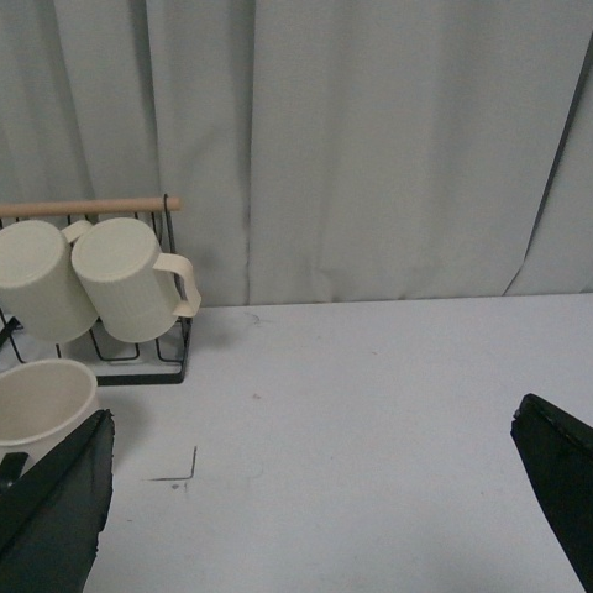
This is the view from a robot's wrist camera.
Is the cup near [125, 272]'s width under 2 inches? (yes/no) No.
